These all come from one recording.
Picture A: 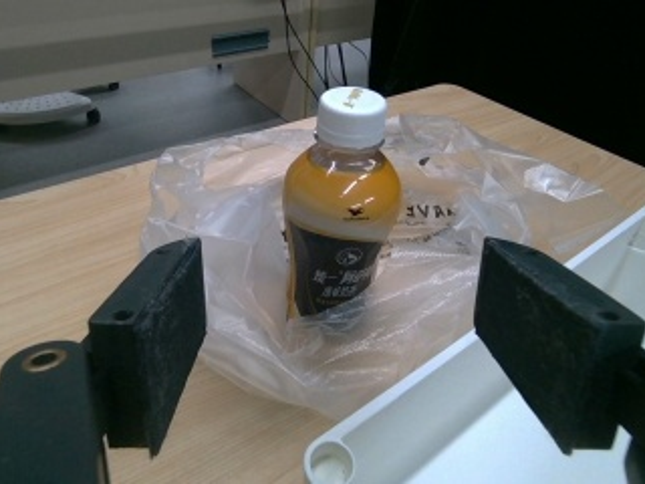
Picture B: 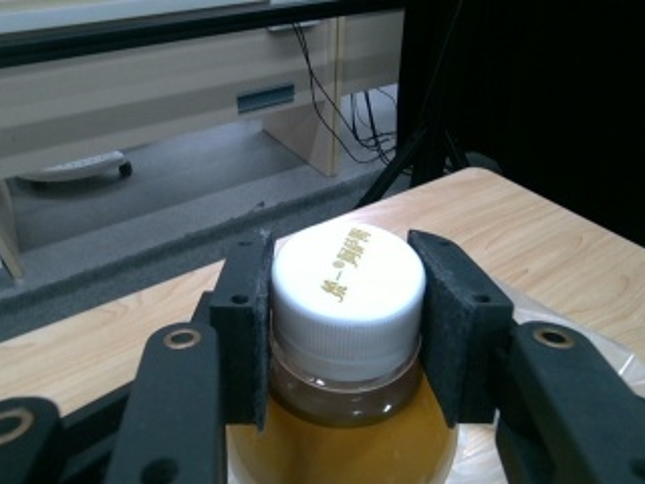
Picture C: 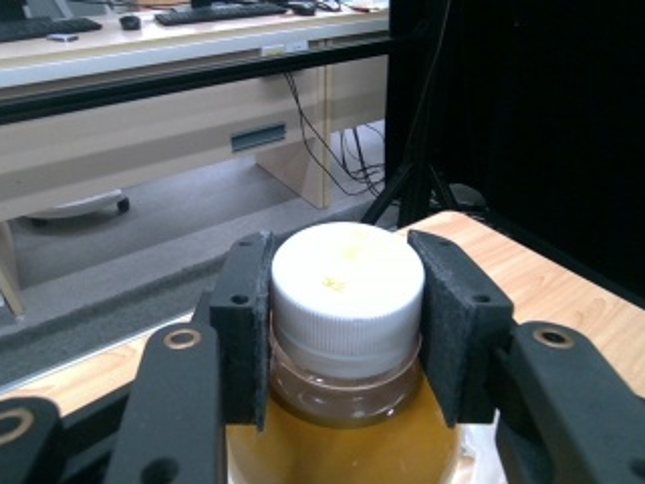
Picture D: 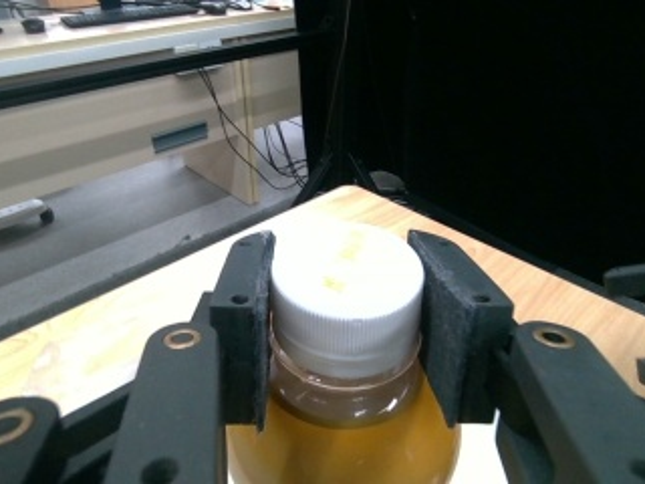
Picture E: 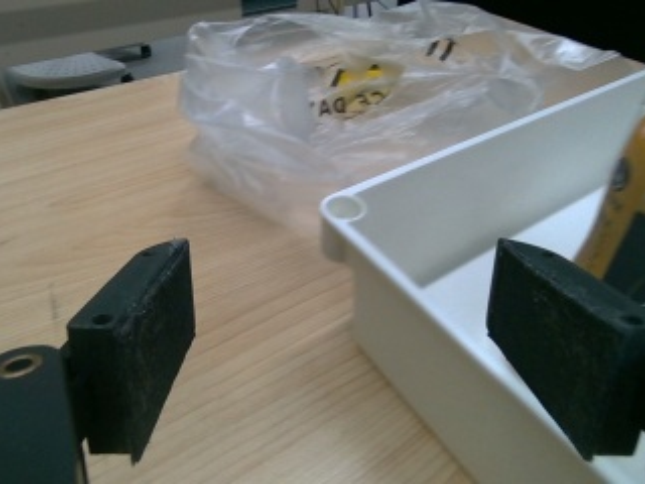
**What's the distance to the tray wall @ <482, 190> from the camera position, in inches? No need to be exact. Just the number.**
10

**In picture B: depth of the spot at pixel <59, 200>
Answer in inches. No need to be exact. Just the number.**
65

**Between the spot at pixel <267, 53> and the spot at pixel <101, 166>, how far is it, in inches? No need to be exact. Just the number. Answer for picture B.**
32

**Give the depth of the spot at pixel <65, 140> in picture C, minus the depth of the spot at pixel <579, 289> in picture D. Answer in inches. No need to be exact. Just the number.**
26

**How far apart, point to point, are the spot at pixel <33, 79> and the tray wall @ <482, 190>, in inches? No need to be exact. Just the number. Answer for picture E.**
75

